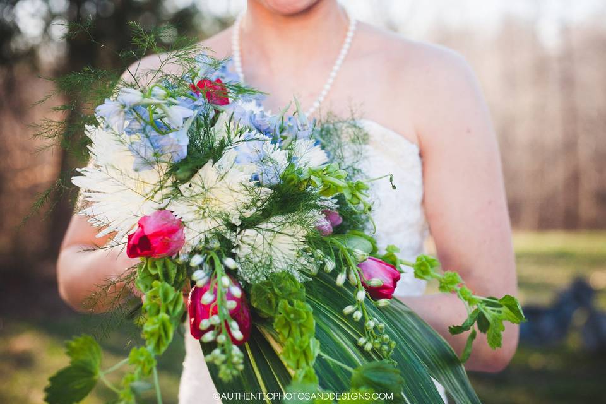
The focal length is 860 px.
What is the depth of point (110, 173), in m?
0.747
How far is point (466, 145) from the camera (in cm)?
96.9
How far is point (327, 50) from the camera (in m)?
1.102
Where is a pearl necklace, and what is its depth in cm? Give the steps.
Location: (330, 77)
Edges: (231, 50), (340, 65)
Size in pixels = sqrt((340 - 231)^2 + (65 - 50)^2) = 110 px
Physical size: about 14.2 cm
Depth = focal length * physical size / size in pixels = 860 * 14.2 / 110 = 111.0 cm
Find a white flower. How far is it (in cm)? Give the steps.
Location: (117, 185)
Edges: (96, 127), (131, 230)
Size in pixels = sqrt((131 - 96)^2 + (230 - 127)^2) = 109 px
Physical size: about 9.4 cm
Depth = focal length * physical size / size in pixels = 860 * 9.4 / 109 = 74.2 cm
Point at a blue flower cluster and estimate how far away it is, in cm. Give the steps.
Location: (182, 109)
Edges: (97, 115), (309, 122)
Size in pixels = sqrt((309 - 97)^2 + (122 - 115)^2) = 212 px
Physical size: about 17.7 cm
Depth = focal length * physical size / size in pixels = 860 * 17.7 / 212 = 71.8 cm
